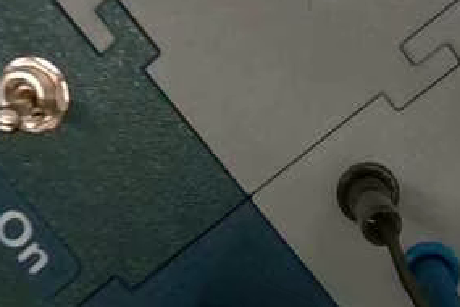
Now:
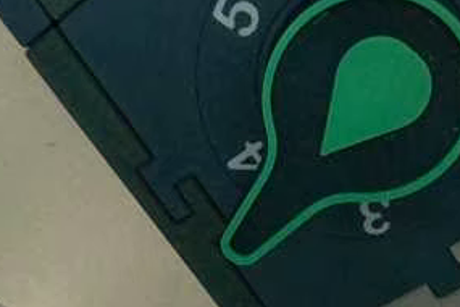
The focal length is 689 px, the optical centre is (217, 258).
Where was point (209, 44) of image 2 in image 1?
out of view
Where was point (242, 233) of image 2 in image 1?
out of view
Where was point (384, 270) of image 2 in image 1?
out of view
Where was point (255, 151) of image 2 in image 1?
out of view
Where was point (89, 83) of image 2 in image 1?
out of view
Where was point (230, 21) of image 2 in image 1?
out of view
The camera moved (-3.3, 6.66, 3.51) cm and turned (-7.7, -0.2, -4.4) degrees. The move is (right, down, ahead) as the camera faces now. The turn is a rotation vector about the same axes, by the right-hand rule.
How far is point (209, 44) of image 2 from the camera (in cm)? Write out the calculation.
In image 1: out of view, so can't triangulate
Depth: about 15.0 cm
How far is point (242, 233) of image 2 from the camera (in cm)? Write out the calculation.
In image 1: out of view, so can't triangulate
Depth: about 16.6 cm
